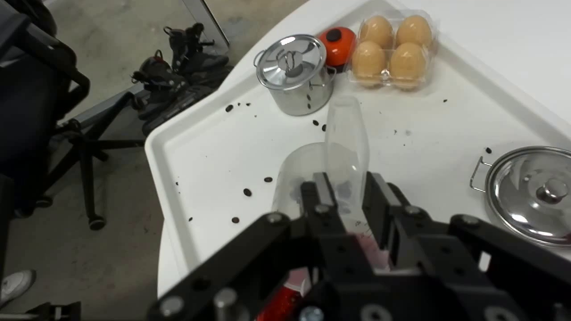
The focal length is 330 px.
Width of the pot located at (292, 74) please. approx. 3.3 inches
Is the white tray located at (217, 150) or is the pot located at (292, 74) the farther one from the camera? the white tray
